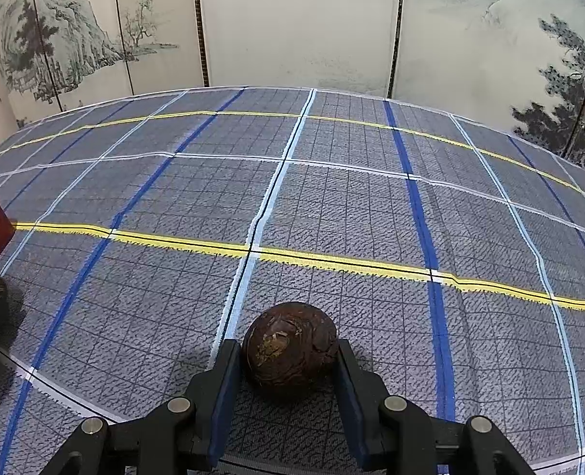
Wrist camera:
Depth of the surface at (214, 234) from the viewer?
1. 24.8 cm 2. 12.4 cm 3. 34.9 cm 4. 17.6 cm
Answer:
4
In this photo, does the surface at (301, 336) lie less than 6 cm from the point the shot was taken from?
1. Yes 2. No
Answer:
2
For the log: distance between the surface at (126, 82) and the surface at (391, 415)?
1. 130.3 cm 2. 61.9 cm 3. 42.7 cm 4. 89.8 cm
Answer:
1
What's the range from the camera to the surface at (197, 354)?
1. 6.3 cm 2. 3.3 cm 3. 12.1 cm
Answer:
3
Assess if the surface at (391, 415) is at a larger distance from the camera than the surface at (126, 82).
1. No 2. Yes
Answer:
1
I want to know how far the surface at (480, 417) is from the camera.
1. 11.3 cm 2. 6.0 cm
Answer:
2
